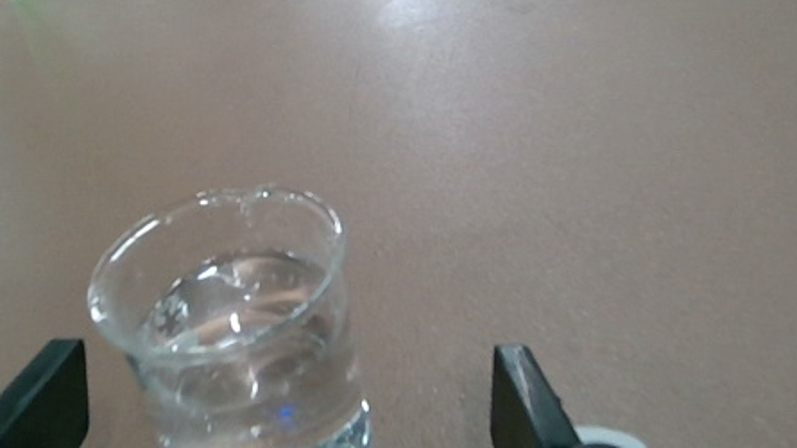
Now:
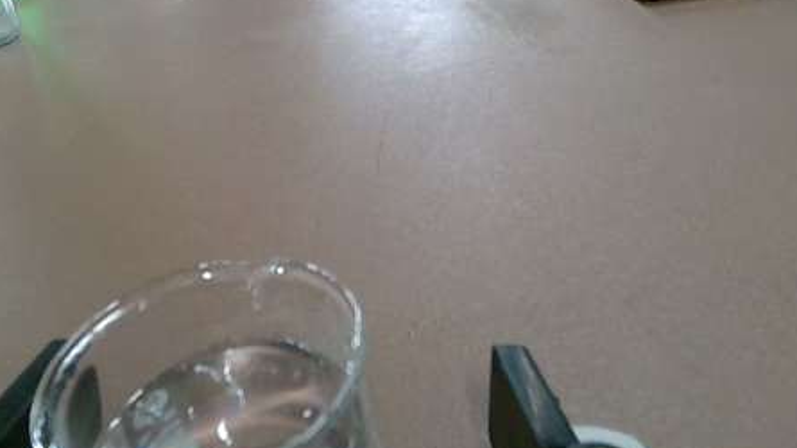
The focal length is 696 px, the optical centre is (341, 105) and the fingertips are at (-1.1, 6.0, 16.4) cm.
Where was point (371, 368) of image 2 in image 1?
[344, 279]
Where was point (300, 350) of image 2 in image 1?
[288, 257]
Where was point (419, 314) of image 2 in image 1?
[385, 237]
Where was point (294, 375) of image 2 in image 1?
[289, 280]
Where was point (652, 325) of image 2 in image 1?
[578, 243]
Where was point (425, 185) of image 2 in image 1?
[392, 130]
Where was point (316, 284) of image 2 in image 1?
[300, 203]
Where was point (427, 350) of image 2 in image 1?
[390, 266]
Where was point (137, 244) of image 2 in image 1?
[136, 182]
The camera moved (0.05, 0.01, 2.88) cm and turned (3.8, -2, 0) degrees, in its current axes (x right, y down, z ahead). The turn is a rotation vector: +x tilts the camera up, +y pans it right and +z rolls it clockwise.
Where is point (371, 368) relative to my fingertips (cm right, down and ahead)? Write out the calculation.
Match in image 1: (344, 279)
Lens distortion: small
With the camera's turn undone = (344, 279) rotated by (-3.8, 2, 0) degrees = (369, 329)
Disparity in y = 329 - 368 = -39 px
Pixels from centre = 329 - 105 = 224 px
Depth = (focal length * move down - pixels from centre * move ahead) / disparity = (696 * 0.01 - 224 * 2.88) / (-39) = (6.96 - 645.12) / (-39) = -638.16 / (-39) = 16.4 cm
Right of the camera = (x - centre x) * depth / focal length = (371 - 341) * 16.4 / 696 = 0.7 cm
Down from the camera = (y - centre y) * depth / focal length = (368 - 105) * 16.4 / 696 = 6.2 cm
Offset = (right, down, depth) - fingertips = (0.7, 6.2, 16.4) - (-1.1, 6.0, 16.4) = (1.8, 0.2, 0.0) cm
Would closing now pinch that exact spot? yes
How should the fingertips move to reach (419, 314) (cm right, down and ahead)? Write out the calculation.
Match in image 1: (385, 237)
Lens distortion: small
With the camera's turn undone = (385, 237) rotated by (-3.8, 2, 0) degrees = (410, 286)
Disparity in y = 286 - 314 = -28 px
Pixels from centre = 286 - 105 = 181 px
Depth = (focal length * move down - pixels from centre * move ahead) / disparity = (696 * 0.01 - 181 * 2.88) / (-28) = (6.96 - 521.28) / (-28) = -514.32 / (-28) = 18.4 cm
Right of the camera = (x - centre x) * depth / focal length = (419 - 341) * 18.4 / 696 = 2.1 cm
Down from the camera = (y - centre y) * depth / focal length = (314 - 105) * 18.4 / 696 = 5.5 cm
Offset = (right, down, depth) - fingertips = (2.1, 5.5, 18.4) - (-1.1, 6.0, 16.4) = (3.2, -0.5, 2.0) cm
Would closing now pinch that exact spot? no
